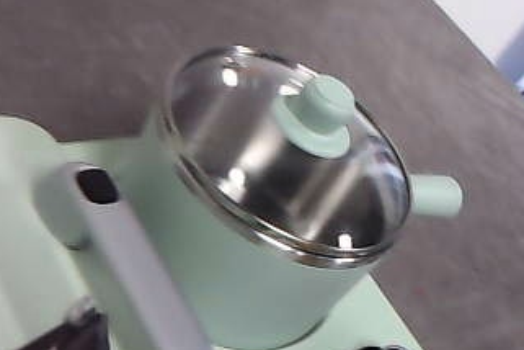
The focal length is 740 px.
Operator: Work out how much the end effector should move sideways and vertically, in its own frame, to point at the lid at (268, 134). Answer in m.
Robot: Shift 0.054 m left and 0.060 m down.
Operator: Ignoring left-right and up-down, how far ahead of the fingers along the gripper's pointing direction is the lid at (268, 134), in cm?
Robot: About 26.9 cm.
